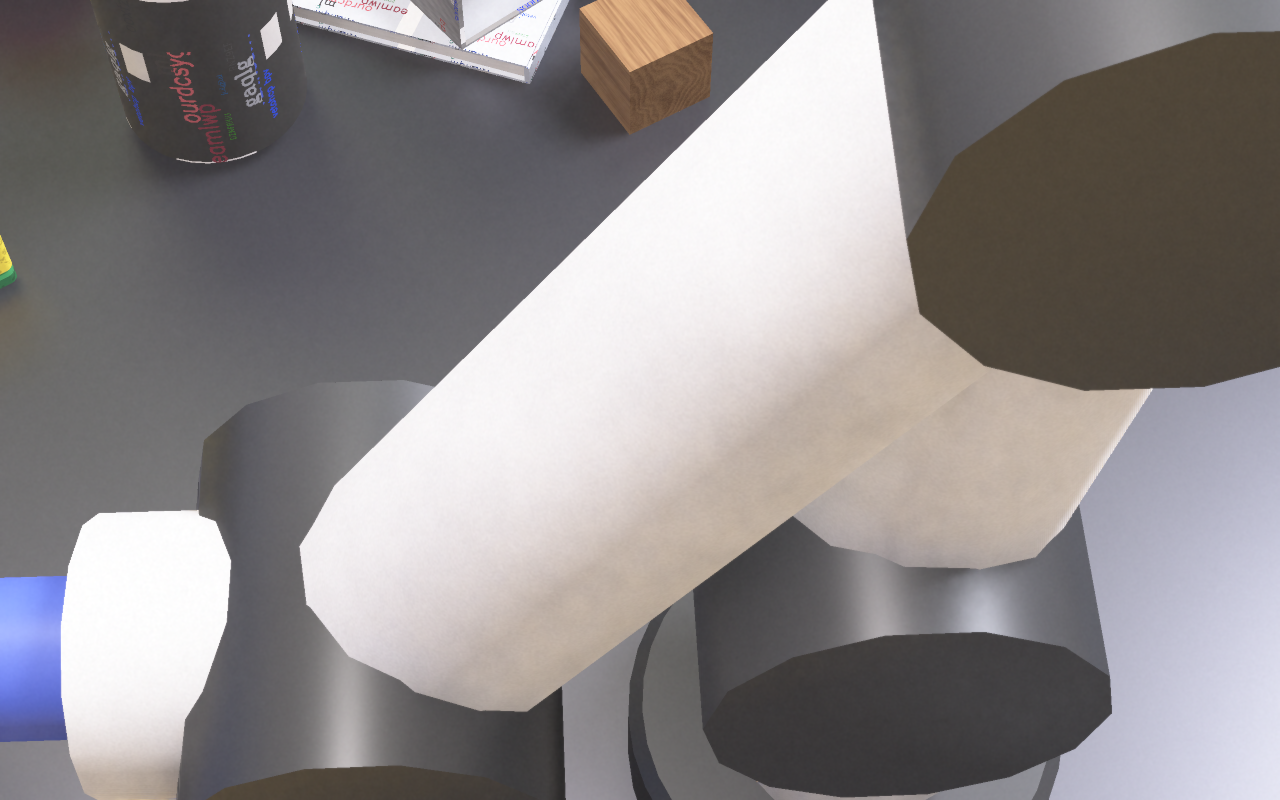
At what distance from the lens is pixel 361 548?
48.4 cm

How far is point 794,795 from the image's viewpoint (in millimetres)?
586

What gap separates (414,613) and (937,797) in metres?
0.189

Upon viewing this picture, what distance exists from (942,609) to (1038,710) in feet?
0.169

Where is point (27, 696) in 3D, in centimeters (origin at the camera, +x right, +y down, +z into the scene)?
(-15.1, 7.3, 52.7)

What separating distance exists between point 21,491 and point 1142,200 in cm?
45.5

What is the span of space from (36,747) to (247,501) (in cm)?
16.2

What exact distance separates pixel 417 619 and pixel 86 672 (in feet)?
0.298

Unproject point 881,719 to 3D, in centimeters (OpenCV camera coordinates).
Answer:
(5.6, 7.3, 49.3)

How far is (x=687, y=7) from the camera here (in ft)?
2.461

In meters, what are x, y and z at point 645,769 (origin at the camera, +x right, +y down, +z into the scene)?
(0.002, 0.104, 0.602)

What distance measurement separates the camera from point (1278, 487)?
0.688 meters

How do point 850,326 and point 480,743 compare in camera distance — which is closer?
point 850,326

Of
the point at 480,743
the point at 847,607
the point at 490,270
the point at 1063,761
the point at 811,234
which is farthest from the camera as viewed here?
the point at 490,270

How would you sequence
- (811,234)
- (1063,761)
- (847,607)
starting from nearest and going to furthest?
(811,234), (847,607), (1063,761)

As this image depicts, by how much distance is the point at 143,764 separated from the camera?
519 mm

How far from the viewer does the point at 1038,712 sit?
49.4cm

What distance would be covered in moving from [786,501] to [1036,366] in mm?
79

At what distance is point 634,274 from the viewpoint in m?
0.412

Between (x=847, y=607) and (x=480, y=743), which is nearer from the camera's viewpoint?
(x=847, y=607)

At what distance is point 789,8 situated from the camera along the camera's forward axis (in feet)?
2.609

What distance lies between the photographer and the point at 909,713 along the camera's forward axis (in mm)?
491

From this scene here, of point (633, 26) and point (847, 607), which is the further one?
point (633, 26)
